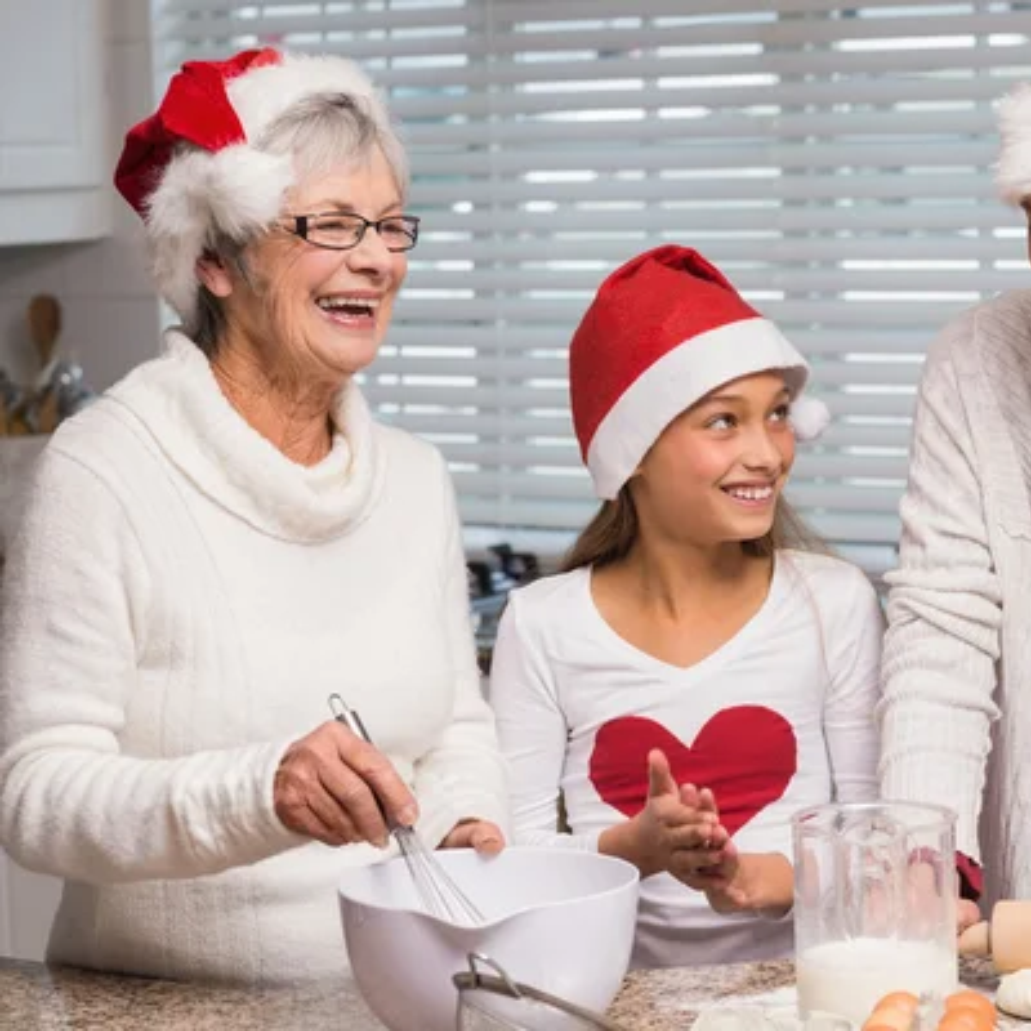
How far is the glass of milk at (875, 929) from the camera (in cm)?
220.4
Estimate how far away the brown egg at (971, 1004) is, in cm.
209.6
